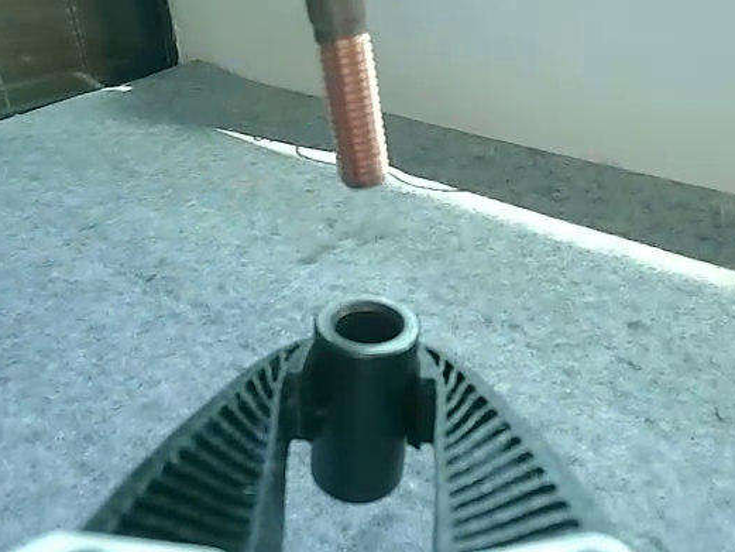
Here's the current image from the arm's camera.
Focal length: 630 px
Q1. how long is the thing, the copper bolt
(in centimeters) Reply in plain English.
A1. Looks like 2.5 cm.

